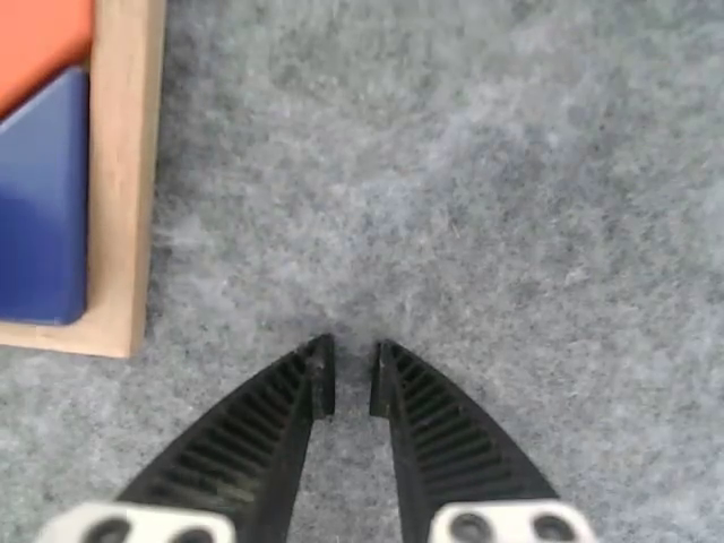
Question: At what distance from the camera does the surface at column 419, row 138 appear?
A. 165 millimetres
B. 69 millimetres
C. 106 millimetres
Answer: C.

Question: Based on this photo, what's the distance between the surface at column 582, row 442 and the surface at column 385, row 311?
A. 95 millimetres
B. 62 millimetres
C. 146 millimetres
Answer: B.

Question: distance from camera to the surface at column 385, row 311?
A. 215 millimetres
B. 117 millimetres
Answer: B.

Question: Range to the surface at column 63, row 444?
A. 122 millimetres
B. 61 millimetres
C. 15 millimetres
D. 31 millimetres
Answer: A.

